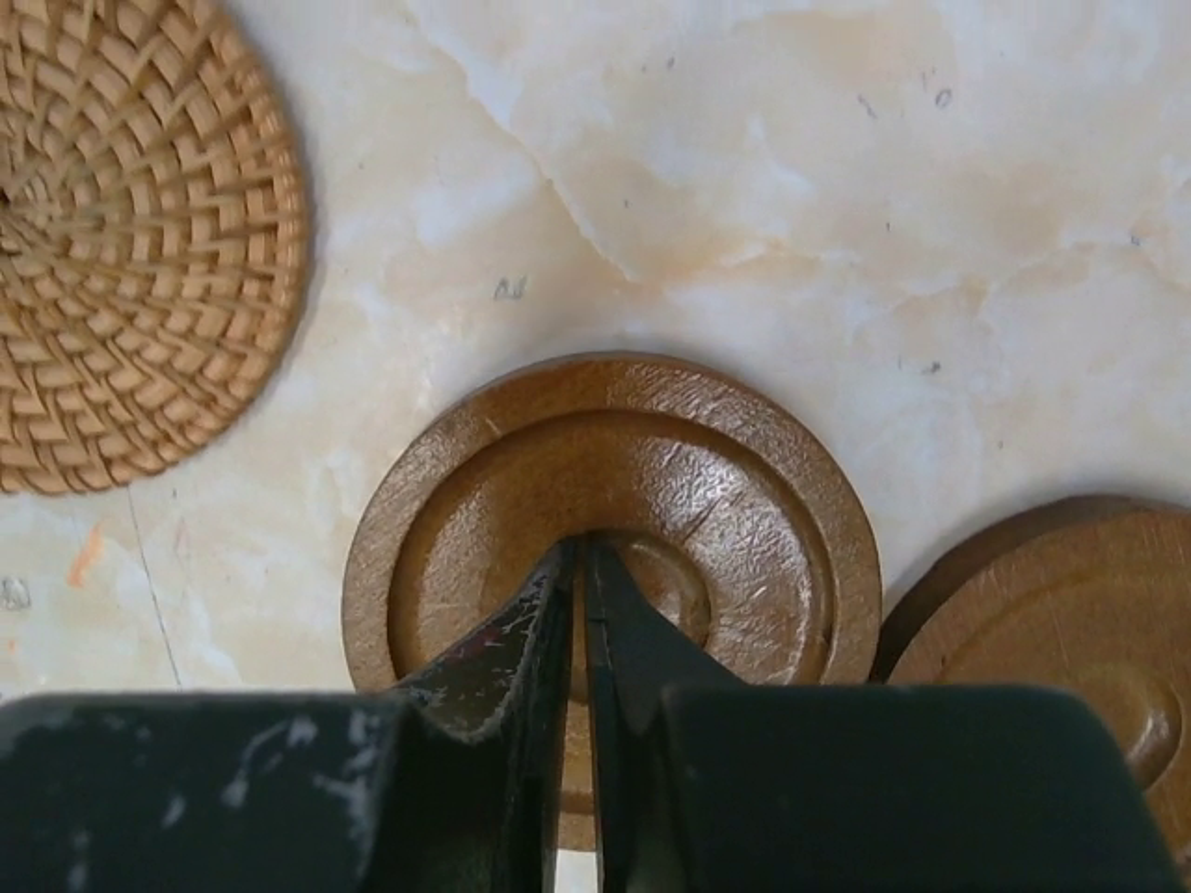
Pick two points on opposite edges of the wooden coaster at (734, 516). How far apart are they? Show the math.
Real span ≈ 9.9 cm
Edge pixels: (362, 524), (864, 517)
Apparent span = √((864 - 362)² + (524 - 517)²) = 502 px
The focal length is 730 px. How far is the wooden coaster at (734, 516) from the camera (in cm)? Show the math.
Depth = focal length · real span / apparent span = 730 · 9.9 / 502 = 14.4 cm
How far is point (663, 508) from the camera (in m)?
0.146
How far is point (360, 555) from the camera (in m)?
0.144
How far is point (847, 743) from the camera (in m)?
0.036
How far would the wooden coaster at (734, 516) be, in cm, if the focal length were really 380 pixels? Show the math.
Depth = focal length · real span / apparent span = 380 · 9.9 / 502 = 7.5 cm
